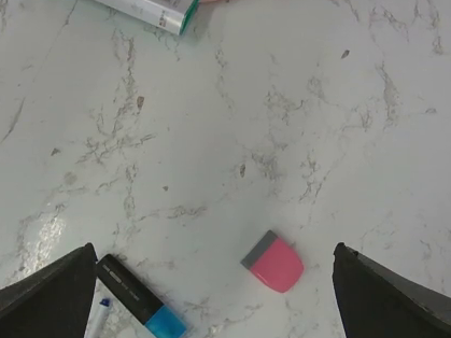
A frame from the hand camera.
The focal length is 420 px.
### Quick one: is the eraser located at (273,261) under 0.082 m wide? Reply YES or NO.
YES

